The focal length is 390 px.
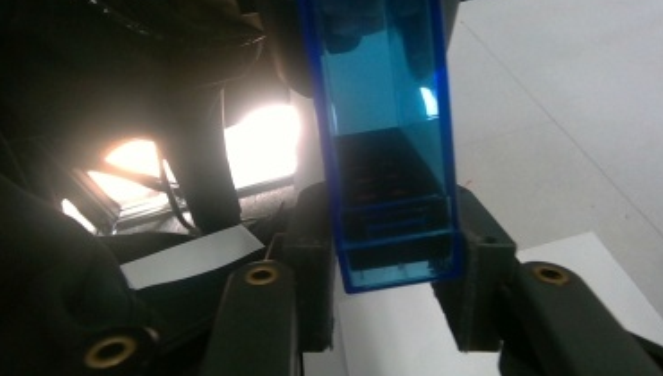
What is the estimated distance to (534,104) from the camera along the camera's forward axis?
294 millimetres

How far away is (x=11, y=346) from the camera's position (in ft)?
0.676

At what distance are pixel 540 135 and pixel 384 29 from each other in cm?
24.0

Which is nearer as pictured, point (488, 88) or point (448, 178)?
point (448, 178)

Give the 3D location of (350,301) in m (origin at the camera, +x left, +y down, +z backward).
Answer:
(-0.011, 0.064, -0.217)

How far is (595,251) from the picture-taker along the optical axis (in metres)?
0.200

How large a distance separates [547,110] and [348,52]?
10.44 inches

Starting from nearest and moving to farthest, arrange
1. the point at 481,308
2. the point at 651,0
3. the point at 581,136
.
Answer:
1. the point at 481,308
2. the point at 581,136
3. the point at 651,0

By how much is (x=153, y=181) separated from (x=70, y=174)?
0.712ft

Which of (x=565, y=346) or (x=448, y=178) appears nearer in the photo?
(x=565, y=346)

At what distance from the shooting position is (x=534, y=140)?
0.879 feet

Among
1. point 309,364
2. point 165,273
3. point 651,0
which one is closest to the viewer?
point 309,364

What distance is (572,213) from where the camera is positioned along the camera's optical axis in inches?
8.61

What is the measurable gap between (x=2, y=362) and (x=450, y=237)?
0.783ft

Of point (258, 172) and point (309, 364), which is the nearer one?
point (309, 364)

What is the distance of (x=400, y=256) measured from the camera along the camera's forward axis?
0.080m

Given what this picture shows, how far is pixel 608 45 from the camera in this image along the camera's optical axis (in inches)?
12.72

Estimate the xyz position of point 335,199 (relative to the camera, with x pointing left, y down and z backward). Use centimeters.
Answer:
(-0.1, 0.2, -8.0)

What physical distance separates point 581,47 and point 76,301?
42.6cm

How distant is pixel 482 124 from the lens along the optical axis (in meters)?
0.293

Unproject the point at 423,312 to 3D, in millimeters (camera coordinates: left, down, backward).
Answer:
(-48, 65, -201)

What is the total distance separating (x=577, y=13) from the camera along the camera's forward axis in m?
0.370

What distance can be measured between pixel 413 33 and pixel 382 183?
0.030 m
